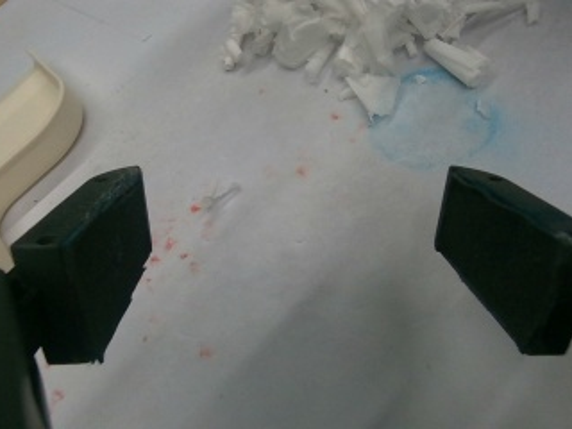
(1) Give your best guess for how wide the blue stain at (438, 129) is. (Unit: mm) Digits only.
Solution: 37
